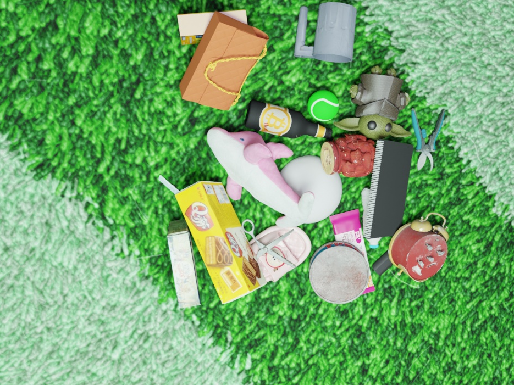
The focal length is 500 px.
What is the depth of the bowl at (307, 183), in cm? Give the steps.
Edges: (301, 156), (327, 217)
Physical span: about 14.3 cm
Span in pixels = sqrt((327 - 301)^2 + (217 - 156)^2) = 66 px
Depth = focal length * physical span / span in pixels = 500 * 14.3 / 66 = 108.3 cm
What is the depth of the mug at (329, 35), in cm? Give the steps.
Edges: (297, 32), (354, 32)
Physical span: about 11.9 cm
Span in pixels = 354 - 297 = 57 px
Depth = focal length * physical span / span in pixels = 500 * 11.9 / 57 = 104.4 cm
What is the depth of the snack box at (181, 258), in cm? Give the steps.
Edges: (176, 220), (189, 307)
Physical span: about 17.4 cm
Span in pixels = sqrt((189 - 176)^2 + (307 - 220)^2) = 88 px
Depth = focal length * physical span / span in pixels = 500 * 17.4 / 88 = 98.9 cm
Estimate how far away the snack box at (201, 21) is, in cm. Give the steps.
Edges: (178, 29), (247, 23)
Physical span: about 13.5 cm
Span in pixels = sqrt((247 - 178)^2 + (29 - 23)^2) = 69 px
Depth = focal length * physical span / span in pixels = 500 * 13.5 / 69 = 97.8 cm
